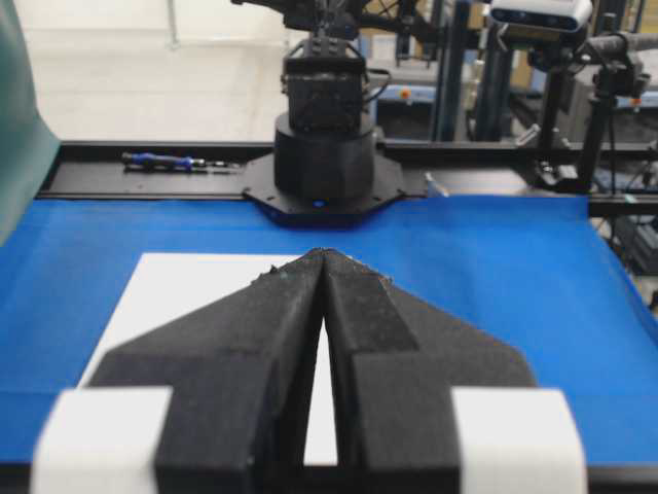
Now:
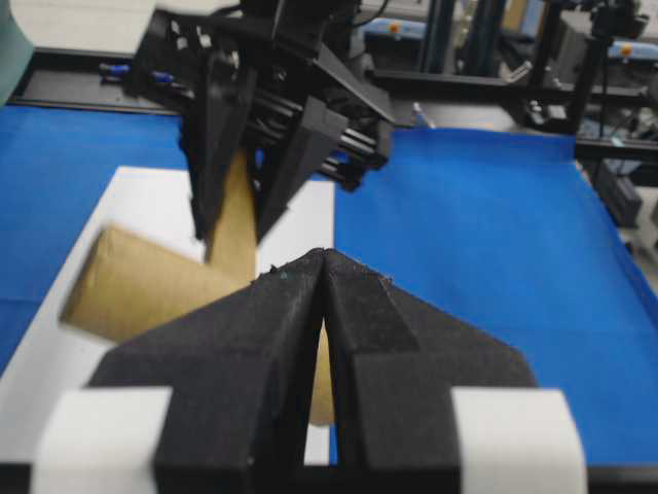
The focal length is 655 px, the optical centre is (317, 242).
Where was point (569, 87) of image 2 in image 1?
[578, 146]
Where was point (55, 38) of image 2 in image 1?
[79, 125]
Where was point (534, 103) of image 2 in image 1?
[544, 164]
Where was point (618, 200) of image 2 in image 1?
[641, 248]
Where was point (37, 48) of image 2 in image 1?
[63, 142]
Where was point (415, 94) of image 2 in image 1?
[426, 162]
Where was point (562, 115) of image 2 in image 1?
[573, 175]
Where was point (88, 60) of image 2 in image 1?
[112, 150]
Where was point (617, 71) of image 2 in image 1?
[629, 120]
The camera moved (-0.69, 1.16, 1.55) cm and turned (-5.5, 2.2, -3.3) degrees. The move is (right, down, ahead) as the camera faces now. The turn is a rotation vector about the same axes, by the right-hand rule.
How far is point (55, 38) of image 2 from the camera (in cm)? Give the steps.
In image 1: (79, 125)
Lens distortion: small
With the camera's turn undone = (79, 125) rotated by (5.5, -2.2, 3.3) degrees = (53, 42)
Parallax in y = 42 - 38 = 4 px, too small to triangulate
Estimated depth ≈ 282.0 cm
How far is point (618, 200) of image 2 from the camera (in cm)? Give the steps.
In image 1: (641, 248)
Lens distortion: small
With the camera's turn undone = (641, 248) rotated by (5.5, -2.2, 3.3) degrees = (612, 203)
Parallax in x = 612 - 618 = -6 px, too small to triangulate
Estimated depth ≈ 208.8 cm
